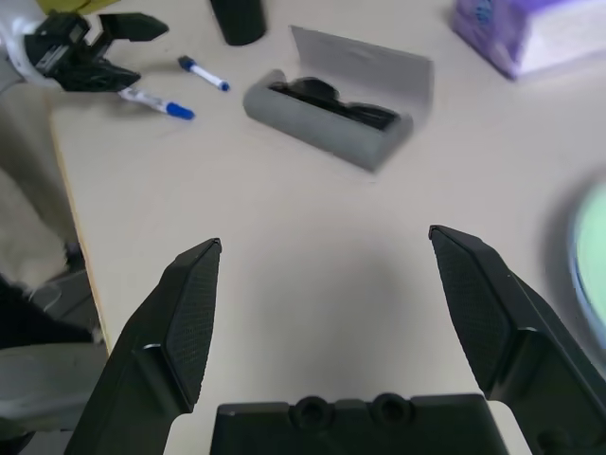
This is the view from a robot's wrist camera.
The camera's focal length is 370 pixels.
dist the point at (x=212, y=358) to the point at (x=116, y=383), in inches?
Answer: Best guess: 6.6 in.
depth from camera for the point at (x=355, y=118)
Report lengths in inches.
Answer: That's 12.1 in.
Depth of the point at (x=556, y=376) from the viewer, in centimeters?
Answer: I'd say 7.0 cm.
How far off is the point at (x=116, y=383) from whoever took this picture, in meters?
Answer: The camera is 0.071 m from the point at (x=116, y=383).
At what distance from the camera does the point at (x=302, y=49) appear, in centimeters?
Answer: Somewhere near 38.7 cm.
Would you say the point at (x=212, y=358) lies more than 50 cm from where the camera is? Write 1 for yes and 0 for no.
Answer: 0
